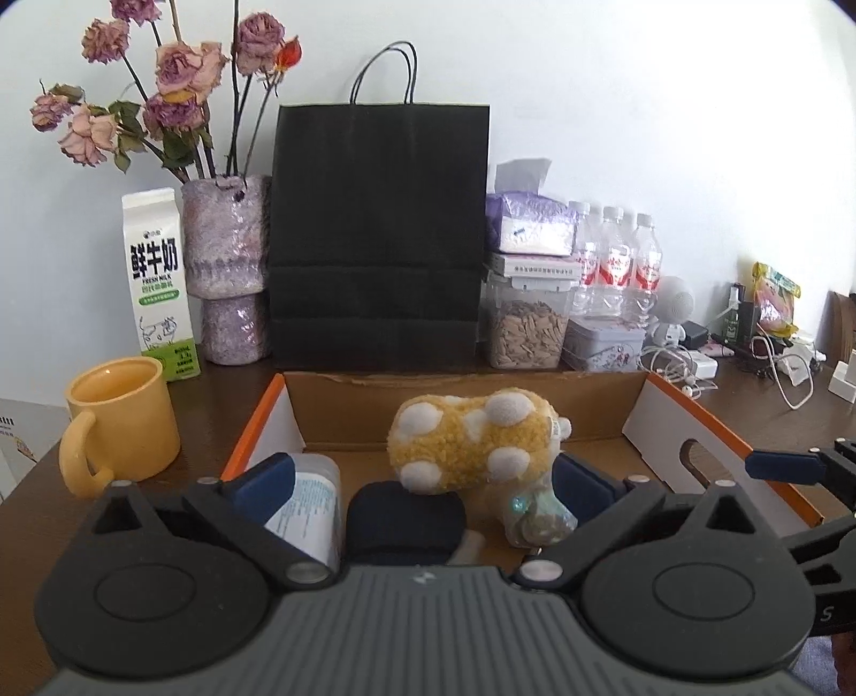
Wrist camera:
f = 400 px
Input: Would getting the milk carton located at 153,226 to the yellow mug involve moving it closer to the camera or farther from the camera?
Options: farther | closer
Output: closer
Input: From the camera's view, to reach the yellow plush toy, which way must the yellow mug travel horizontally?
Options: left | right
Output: right
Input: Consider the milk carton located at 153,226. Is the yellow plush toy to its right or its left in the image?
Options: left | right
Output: right
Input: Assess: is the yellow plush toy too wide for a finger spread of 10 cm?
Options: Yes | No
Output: No
